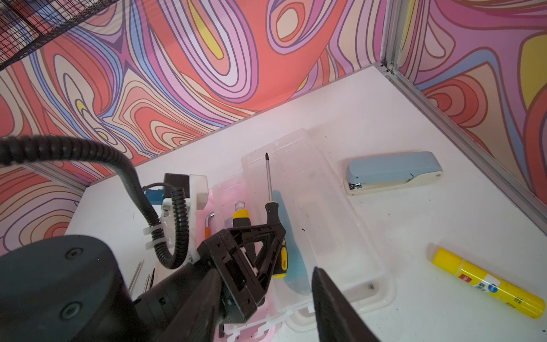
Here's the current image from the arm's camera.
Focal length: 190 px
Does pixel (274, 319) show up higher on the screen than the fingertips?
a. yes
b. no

b. no

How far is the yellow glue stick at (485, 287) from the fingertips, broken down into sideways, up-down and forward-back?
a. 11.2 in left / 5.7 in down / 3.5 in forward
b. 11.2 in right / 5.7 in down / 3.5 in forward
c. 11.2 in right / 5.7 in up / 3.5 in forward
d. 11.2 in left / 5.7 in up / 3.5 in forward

b. 11.2 in right / 5.7 in down / 3.5 in forward

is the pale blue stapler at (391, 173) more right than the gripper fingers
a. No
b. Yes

b. Yes

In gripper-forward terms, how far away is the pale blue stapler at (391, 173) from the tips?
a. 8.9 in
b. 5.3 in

a. 8.9 in

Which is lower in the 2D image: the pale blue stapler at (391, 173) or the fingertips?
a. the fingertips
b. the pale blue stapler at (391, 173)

a. the fingertips

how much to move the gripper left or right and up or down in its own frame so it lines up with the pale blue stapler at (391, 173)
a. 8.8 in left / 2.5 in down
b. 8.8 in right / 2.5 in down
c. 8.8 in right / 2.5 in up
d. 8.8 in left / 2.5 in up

b. 8.8 in right / 2.5 in down

